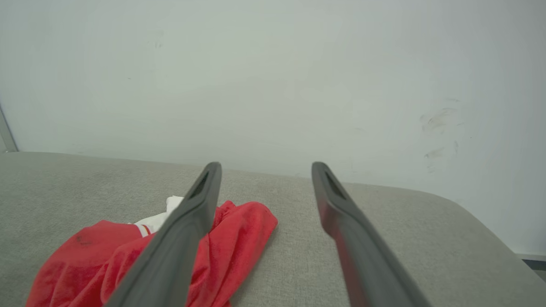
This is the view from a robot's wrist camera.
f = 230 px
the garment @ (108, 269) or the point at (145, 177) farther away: the point at (145, 177)
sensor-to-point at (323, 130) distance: 0.629 m
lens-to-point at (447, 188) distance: 0.650 m
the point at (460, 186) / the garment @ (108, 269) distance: 0.817 m
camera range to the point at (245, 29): 0.557 m
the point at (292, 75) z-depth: 0.585 m
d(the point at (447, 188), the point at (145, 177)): 0.783 m
